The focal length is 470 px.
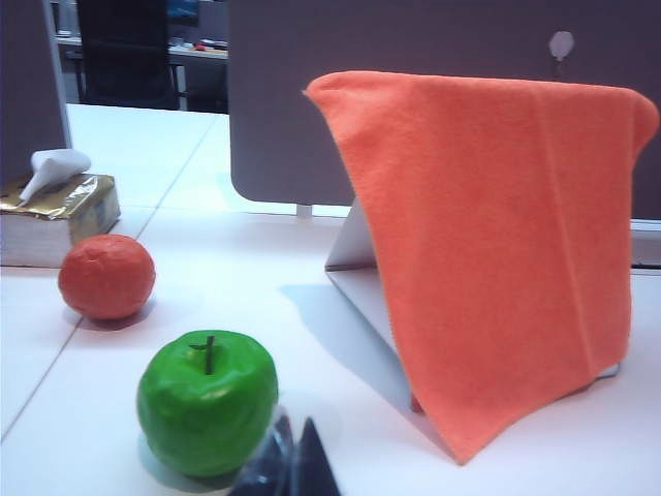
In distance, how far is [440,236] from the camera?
0.32m

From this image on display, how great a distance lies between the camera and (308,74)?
1.882 ft

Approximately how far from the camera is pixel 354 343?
40.8cm

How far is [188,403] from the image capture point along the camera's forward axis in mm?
245

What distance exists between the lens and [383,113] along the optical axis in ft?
1.00

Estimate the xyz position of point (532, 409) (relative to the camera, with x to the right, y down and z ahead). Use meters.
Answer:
(0.144, 0.120, 0.353)

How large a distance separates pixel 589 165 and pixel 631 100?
6.7cm

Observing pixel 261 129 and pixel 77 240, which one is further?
pixel 261 129

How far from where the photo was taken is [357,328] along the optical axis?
0.43m

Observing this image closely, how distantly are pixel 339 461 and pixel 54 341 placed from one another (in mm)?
245

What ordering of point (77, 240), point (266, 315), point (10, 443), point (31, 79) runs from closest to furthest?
point (10, 443)
point (266, 315)
point (77, 240)
point (31, 79)

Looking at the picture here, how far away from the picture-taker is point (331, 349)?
0.40m

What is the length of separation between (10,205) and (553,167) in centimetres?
48.2

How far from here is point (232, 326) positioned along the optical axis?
415mm

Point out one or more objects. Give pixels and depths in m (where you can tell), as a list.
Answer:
- green apple (207, 400): 0.247 m
- upright mirror (356, 254)

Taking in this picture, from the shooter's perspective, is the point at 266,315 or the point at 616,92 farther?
the point at 266,315

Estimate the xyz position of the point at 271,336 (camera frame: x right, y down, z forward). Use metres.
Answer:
(-0.059, 0.075, 0.406)

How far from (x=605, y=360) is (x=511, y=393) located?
102 millimetres
